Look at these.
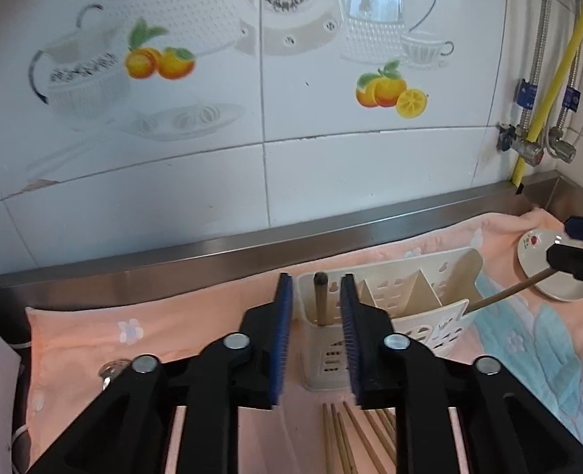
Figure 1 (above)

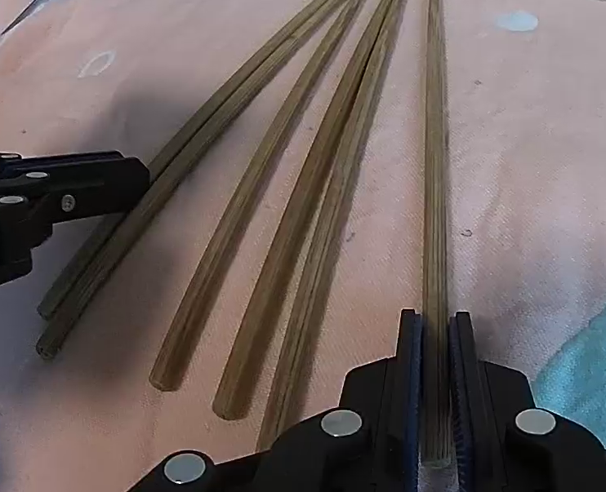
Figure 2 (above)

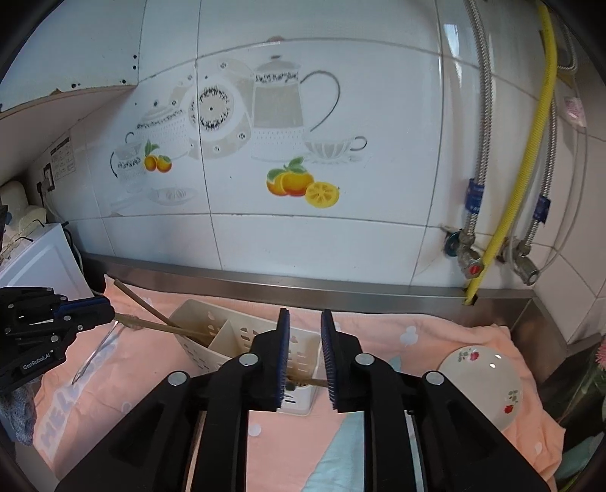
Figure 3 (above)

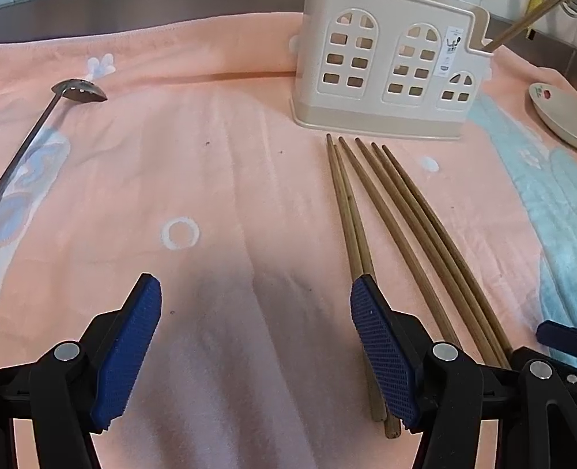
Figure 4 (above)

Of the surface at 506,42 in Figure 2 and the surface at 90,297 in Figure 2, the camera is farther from the surface at 506,42 in Figure 2.
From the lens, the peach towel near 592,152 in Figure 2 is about 0.147 m away.
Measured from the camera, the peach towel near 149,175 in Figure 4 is 0.254 m away.
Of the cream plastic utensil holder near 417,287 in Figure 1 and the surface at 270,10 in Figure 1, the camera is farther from the cream plastic utensil holder near 417,287 in Figure 1.
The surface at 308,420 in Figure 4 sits 0.162 m from the camera.
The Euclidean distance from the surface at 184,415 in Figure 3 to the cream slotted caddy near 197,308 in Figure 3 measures 0.270 m.
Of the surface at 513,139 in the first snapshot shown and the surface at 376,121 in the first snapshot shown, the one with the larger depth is the surface at 513,139 in the first snapshot shown.
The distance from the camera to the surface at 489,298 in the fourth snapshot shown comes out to 0.222 m.
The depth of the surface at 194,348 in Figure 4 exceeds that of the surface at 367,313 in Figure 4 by 0.067 m.
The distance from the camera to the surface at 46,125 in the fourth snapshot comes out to 0.264 m.
